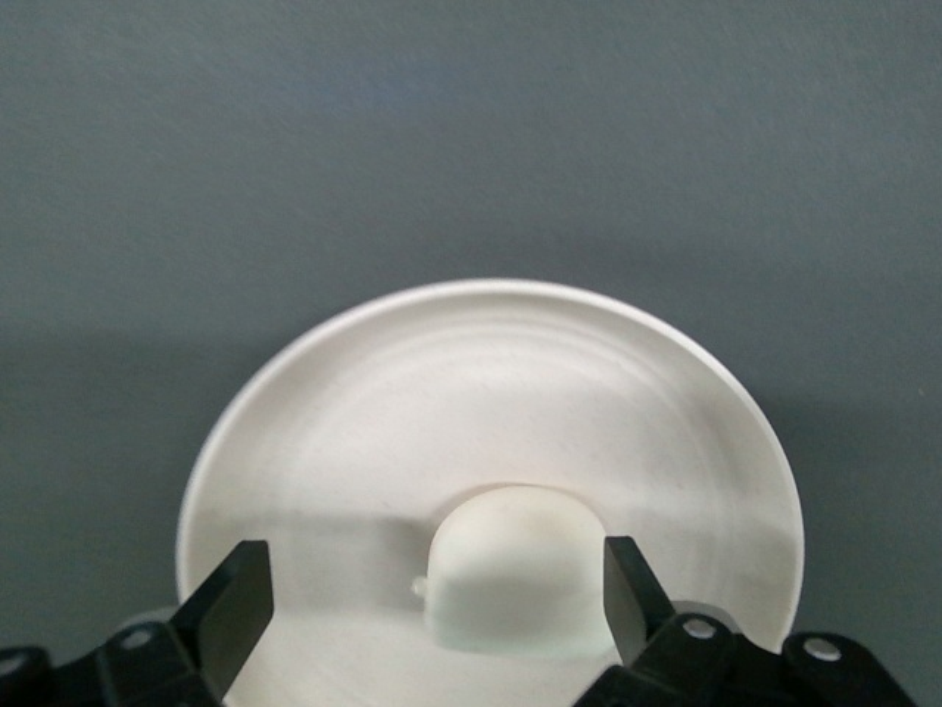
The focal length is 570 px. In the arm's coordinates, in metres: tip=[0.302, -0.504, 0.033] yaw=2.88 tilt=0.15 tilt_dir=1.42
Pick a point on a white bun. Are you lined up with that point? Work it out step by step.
White bun: at (515, 578)
Where the gripper would land: (442, 535)
Gap right in the image ~ 0.023 m
Gap up in the image ~ -0.010 m
Image right, in the arm's axes = (cos(yaw), sin(yaw)) = (cos(2.88), sin(2.88)) = (-0.966, 0.259)
Image up, in the arm's axes = (-sin(yaw), cos(yaw)) = (-0.259, -0.966)
Move = gap right * image right + gap up * image up = 0.023 * (-0.966, 0.259) + (-0.010) * (-0.259, -0.966) = (-0.020, 0.016) m
New position = tip + move = (0.302, -0.504) + (-0.020, 0.016) = (0.282, -0.488) m
Distance to move = sqrt((-0.020)**2 + 0.016**2) = 0.026 m
Lined up (within 0.02 m)? 0.026 >= 0.02, so no
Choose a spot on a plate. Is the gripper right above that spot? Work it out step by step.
Plate: at (442, 383)
Where the gripper would land: (442, 535)
Gap right in the image ~ 0.001 m
Gap up in the image ~ 0.049 m
Image right, in the arm's axes = (cos(yaw), sin(yaw)) = (cos(2.88), sin(2.88)) = (-0.966, 0.259)
Image up, in the arm's axes = (-sin(yaw), cos(yaw)) = (-0.259, -0.966)
Move = gap right * image right + gap up * image up = 0.001 * (-0.966, 0.259) + 0.049 * (-0.259, -0.966) = (-0.014, -0.047) m
New position = tip + move = (0.302, -0.504) + (-0.014, -0.047) = (0.288, -0.551) m
Distance to move = sqrt((-0.014)**2 + (-0.047)**2) = 0.049 m
Lined up (within 0.02 m)? 0.049 >= 0.02, so no
